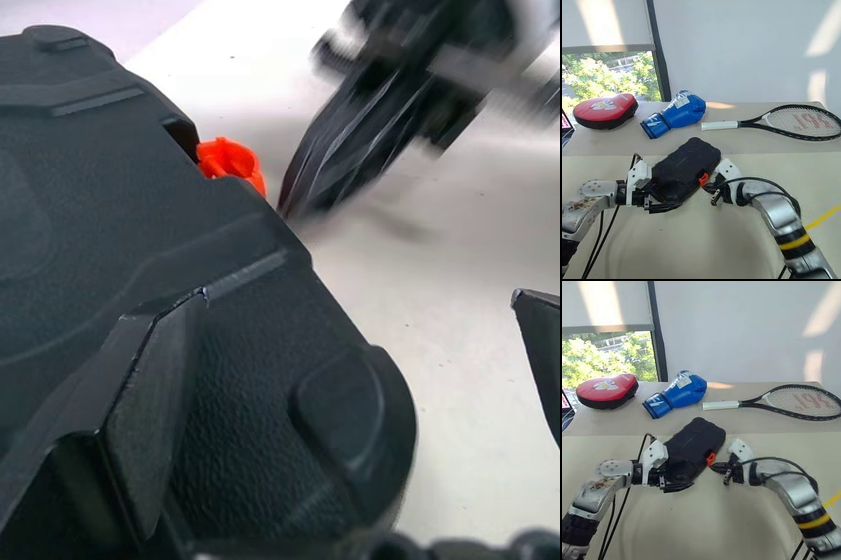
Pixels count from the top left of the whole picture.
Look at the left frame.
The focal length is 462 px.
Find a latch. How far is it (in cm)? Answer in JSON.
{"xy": [230, 160], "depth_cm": 16.5}
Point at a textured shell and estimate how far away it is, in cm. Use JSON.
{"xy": [81, 222], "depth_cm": 13.7}
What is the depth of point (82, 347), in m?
0.104
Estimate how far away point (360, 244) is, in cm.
18.8
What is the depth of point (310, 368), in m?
0.111
